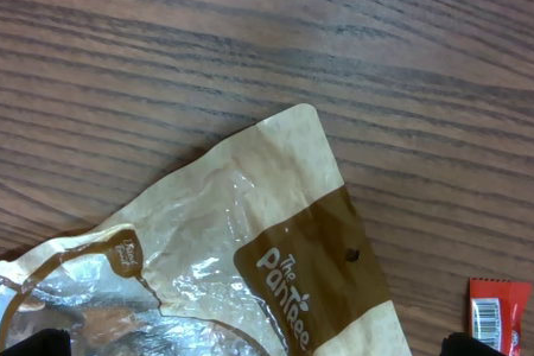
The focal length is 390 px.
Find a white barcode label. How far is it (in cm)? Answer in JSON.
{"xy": [487, 306], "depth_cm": 19.8}
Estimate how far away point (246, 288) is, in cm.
17.2
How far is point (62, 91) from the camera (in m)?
0.17
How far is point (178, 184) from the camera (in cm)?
17.6
